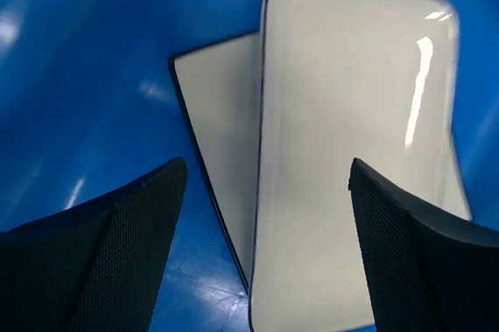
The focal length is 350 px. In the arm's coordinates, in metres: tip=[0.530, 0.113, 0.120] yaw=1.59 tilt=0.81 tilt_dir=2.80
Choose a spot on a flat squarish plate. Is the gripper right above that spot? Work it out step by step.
Flat squarish plate: at (219, 140)
Going straight down, the gripper lands at: (225, 132)
Gap right in the image ~ -0.004 m
Gap up in the image ~ -0.005 m
Image right, in the arm's axes = (cos(yaw), sin(yaw)) = (cos(1.59), sin(1.59)) = (-0.019, 1.000)
Image up, in the arm's axes = (-sin(yaw), cos(yaw)) = (-1.000, -0.019)
Move = gap right * image right + gap up * image up = -0.004 * (-0.019, 1.000) + (-0.005) * (-1.000, -0.019) = (0.005, -0.004) m
New position = tip + move = (0.530, 0.113) + (0.005, -0.004) = (0.535, 0.109) m
Length of the move = sqrt(0.005**2 + (-0.004)**2) = 0.006 m
Lined up (within 0.02 m)? 0.006 < 0.02, so yes
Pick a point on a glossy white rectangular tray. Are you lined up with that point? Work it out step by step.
Glossy white rectangular tray: at (359, 131)
Going straight down, the gripper lands at: (225, 132)
Gap right in the image ~ 0.087 m
Gap up in the image ~ 0.001 m
Image right, in the arm's axes = (cos(yaw), sin(yaw)) = (cos(1.59), sin(1.59)) = (-0.019, 1.000)
Image up, in the arm's axes = (-sin(yaw), cos(yaw)) = (-1.000, -0.019)
Move = gap right * image right + gap up * image up = 0.087 * (-0.019, 1.000) + 0.001 * (-1.000, -0.019) = (-0.003, 0.087) m
New position = tip + move = (0.530, 0.113) + (-0.003, 0.087) = (0.527, 0.200) m
Length of the move = sqrt((-0.003)**2 + 0.087**2) = 0.087 m
Lined up (within 0.02 m)? 0.087 >= 0.02, so no
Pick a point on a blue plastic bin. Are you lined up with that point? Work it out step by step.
Blue plastic bin: at (87, 44)
Going straight down, the gripper lands at: (225, 132)
Gap right in the image ~ -0.079 m
Gap up in the image ~ 0.056 m
Image right, in the arm's axes = (cos(yaw), sin(yaw)) = (cos(1.59), sin(1.59)) = (-0.019, 1.000)
Image up, in the arm's axes = (-sin(yaw), cos(yaw)) = (-1.000, -0.019)
Move = gap right * image right + gap up * image up = -0.079 * (-0.019, 1.000) + 0.056 * (-1.000, -0.019) = (-0.054, -0.080) m
New position = tip + move = (0.530, 0.113) + (-0.054, -0.080) = (0.476, 0.033) m
Length of the move = sqrt((-0.054)**2 + (-0.080)**2) = 0.097 m
Lined up (within 0.02 m)? 0.097 >= 0.02, so no
